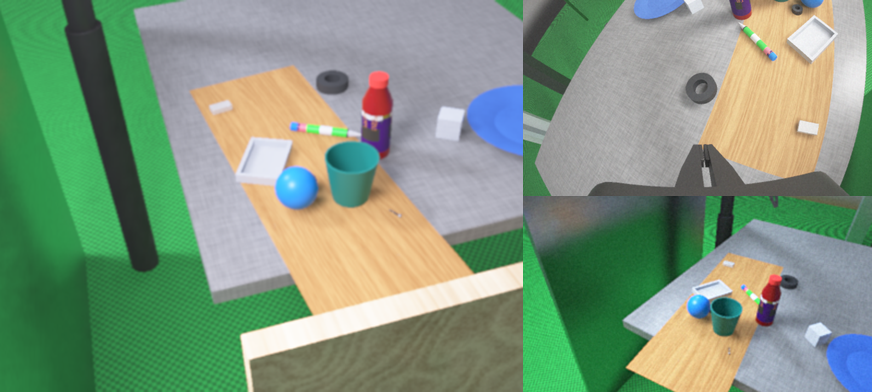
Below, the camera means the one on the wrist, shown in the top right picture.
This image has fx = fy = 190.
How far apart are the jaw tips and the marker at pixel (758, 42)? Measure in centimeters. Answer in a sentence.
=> The distance separating the marker at pixel (758, 42) from the fingertips is 31.3 cm.
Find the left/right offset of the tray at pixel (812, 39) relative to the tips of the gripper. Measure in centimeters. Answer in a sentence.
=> Laterally, the tray at pixel (812, 39) lies away from the gripper tips by 26.5 cm to the right.
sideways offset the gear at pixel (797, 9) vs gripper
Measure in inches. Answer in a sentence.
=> The lateral shift required before the jaws line up with the gear at pixel (797, 9) is 10.0 in to the right.
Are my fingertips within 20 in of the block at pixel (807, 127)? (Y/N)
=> Y
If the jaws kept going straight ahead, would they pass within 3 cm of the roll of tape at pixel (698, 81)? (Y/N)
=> Y
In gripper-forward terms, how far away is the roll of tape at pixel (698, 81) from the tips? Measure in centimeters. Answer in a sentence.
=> The approach-axis offset between the TCP and the roll of tape at pixel (698, 81) is 26.5 cm.
